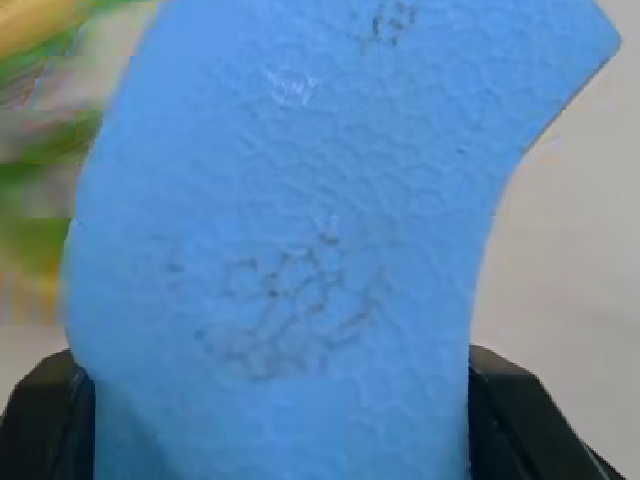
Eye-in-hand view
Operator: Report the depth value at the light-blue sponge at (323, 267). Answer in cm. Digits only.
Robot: 7.8
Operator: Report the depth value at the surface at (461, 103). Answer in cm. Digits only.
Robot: 8.7
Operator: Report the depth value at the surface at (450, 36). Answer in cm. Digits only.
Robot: 8.9
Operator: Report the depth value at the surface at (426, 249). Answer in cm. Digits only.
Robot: 8.0
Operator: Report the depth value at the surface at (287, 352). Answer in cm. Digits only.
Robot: 7.4
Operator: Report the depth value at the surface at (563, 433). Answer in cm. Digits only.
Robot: 7.2
